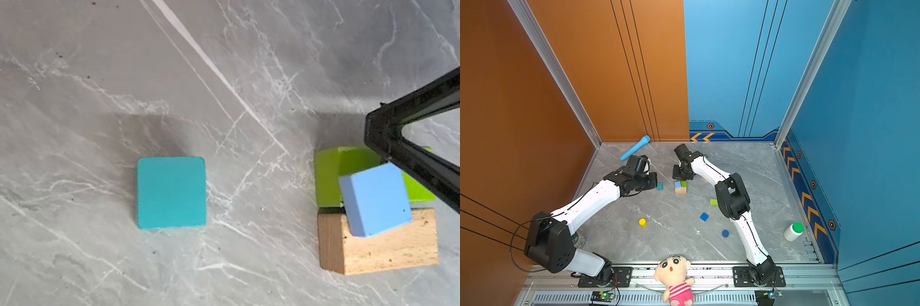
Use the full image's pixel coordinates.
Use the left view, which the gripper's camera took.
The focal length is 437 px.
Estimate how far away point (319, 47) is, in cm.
26.3
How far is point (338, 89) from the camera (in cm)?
26.5
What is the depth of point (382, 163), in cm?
23.4
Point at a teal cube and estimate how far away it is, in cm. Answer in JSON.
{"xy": [170, 193], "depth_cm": 19.4}
